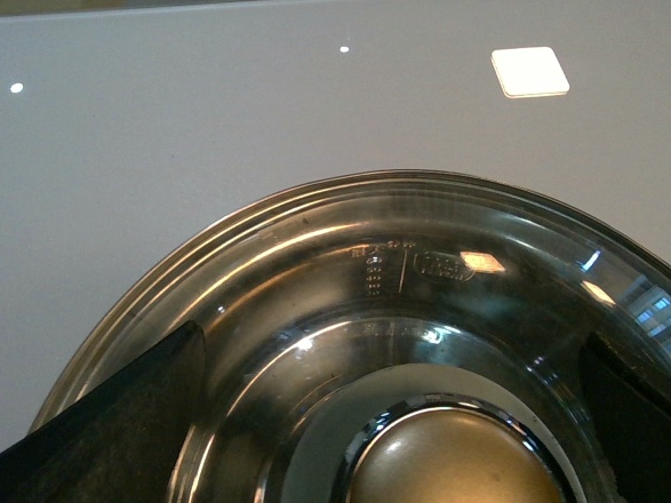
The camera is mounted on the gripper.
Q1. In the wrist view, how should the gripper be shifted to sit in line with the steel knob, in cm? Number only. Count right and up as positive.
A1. [0.9, -0.3]

